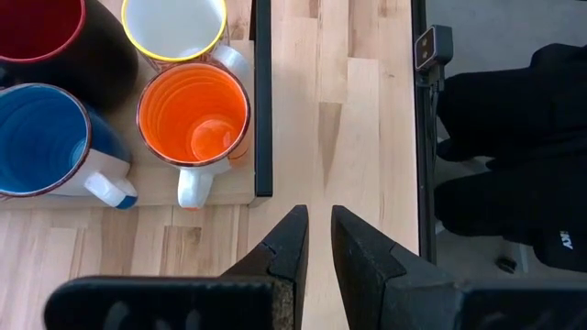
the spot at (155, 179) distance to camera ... 31.8 centimeters.
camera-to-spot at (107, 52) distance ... 26.0 centimeters.
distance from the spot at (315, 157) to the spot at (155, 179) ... 18.9 centimeters.
